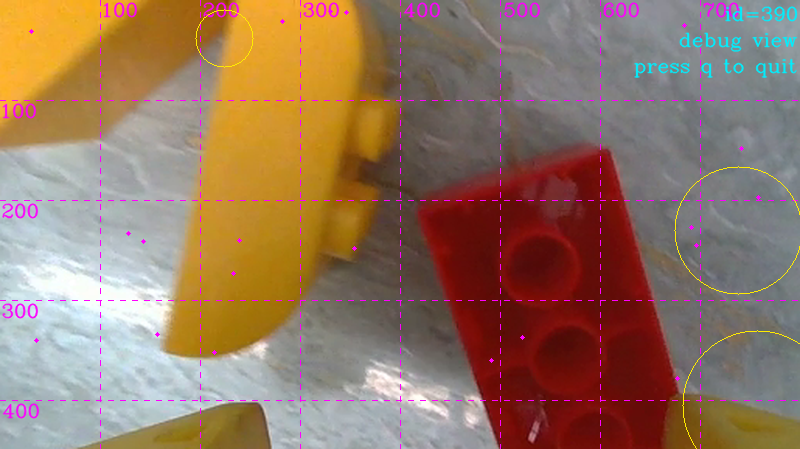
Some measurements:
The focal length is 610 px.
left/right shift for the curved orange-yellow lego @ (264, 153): Left: 0.03 metres
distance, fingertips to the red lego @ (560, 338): 0.02 metres
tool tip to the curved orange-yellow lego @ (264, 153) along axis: 0.01 metres
